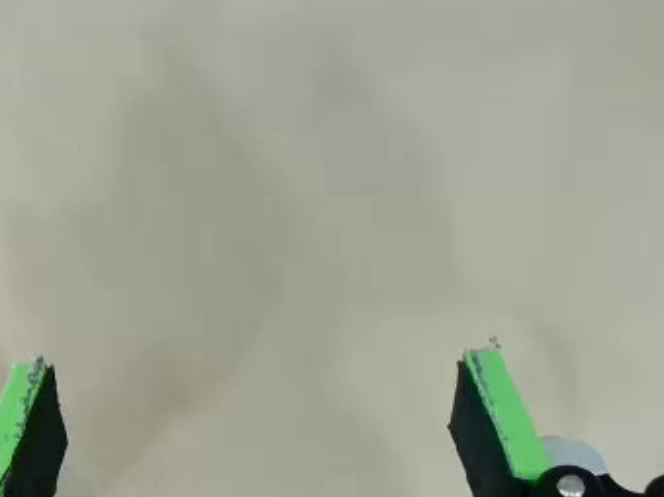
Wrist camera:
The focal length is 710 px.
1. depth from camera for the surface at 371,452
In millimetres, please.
That's 245 millimetres.
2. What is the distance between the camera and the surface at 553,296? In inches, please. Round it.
10 inches, roughly.
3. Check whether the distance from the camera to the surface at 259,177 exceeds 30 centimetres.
no
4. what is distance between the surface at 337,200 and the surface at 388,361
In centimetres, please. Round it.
Looks like 6 centimetres.
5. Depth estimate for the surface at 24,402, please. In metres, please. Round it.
About 0.12 metres from the camera.
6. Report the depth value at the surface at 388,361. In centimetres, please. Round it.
About 25 centimetres.
